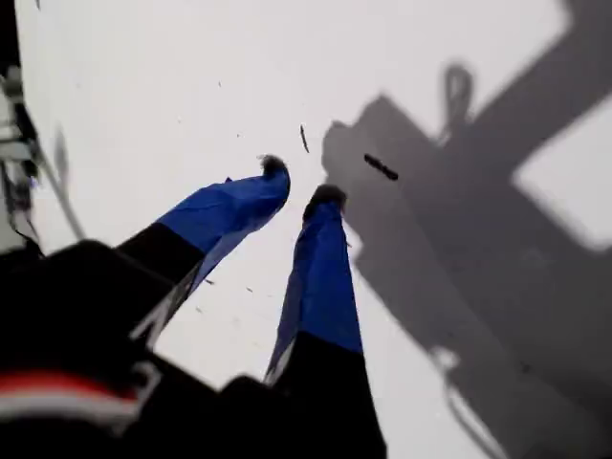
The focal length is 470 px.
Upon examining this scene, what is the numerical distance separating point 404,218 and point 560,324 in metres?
0.055

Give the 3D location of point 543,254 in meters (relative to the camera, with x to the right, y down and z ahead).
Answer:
(0.064, 0.007, 0.126)

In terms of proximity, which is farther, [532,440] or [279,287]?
[279,287]

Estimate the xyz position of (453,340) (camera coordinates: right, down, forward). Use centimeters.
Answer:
(5.1, 3.7, 15.8)

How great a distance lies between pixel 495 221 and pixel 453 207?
1.4 centimetres

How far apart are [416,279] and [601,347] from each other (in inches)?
2.24

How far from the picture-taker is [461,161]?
0.136m

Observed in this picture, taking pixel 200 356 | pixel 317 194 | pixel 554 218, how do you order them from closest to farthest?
pixel 554 218 → pixel 317 194 → pixel 200 356

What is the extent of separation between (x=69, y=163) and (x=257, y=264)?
1.063 ft

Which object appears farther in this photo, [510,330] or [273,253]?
[273,253]

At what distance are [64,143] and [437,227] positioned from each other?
43.1cm

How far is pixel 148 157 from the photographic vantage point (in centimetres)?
31.7

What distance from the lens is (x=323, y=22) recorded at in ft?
0.536

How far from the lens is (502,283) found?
0.138 metres

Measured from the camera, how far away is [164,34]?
0.256m

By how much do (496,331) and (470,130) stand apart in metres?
0.061

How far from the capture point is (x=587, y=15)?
10.2 centimetres

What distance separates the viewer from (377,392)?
0.194 metres

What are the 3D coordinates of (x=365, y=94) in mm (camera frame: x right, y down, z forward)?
(21, -45, 157)

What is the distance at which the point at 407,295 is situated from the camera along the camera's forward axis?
6.60 inches

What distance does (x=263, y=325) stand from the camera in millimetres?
252

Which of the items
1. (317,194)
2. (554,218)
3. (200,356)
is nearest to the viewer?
(554,218)
